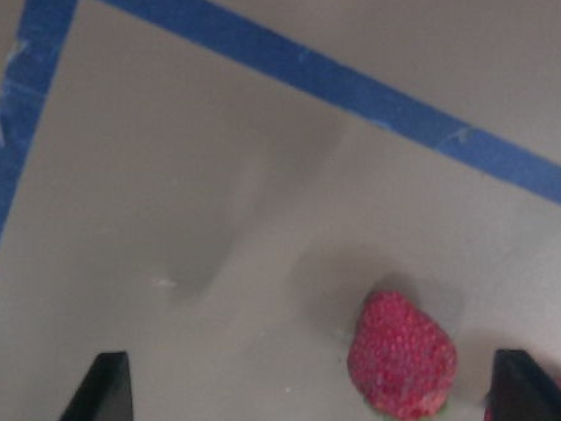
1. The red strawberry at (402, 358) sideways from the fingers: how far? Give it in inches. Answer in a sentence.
The TCP must translate sideways to align with the red strawberry at (402, 358), by 1.0 inches to the right.
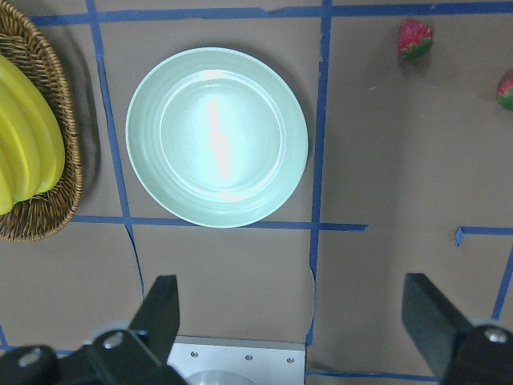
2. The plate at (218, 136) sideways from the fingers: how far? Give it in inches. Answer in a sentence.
The TCP must translate sideways to align with the plate at (218, 136), by 2.6 inches to the left.
